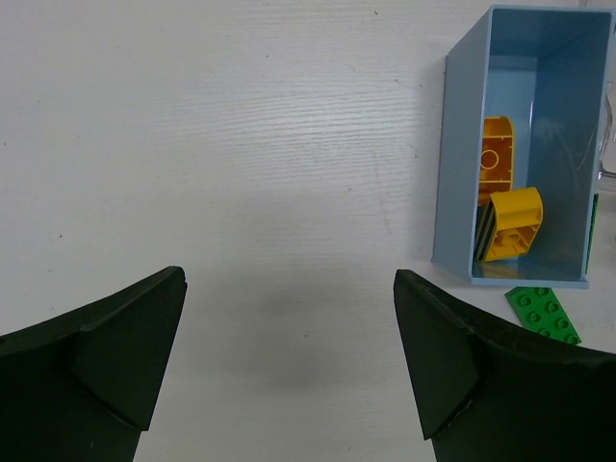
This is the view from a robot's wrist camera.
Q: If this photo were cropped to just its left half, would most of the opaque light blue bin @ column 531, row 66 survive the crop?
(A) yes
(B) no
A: (B) no
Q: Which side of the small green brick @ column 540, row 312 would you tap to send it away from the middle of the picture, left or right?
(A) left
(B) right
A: (A) left
